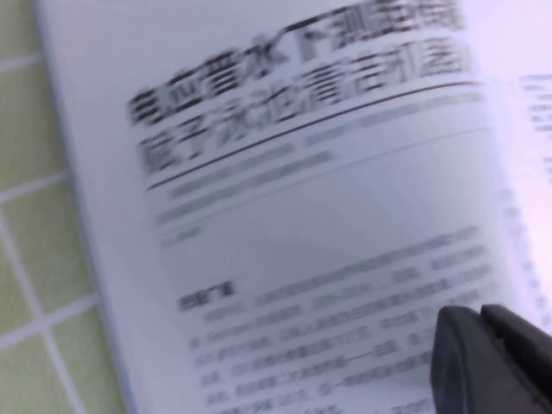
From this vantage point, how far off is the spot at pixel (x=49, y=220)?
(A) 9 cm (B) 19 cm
B
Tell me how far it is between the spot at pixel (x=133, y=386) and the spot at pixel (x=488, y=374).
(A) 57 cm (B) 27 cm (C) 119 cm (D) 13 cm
D
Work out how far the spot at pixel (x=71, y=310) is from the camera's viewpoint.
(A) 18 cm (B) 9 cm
A
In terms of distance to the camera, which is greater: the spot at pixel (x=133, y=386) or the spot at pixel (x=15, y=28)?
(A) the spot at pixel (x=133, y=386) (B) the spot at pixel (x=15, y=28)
B
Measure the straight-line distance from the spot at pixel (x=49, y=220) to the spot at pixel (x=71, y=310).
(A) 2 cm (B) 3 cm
B
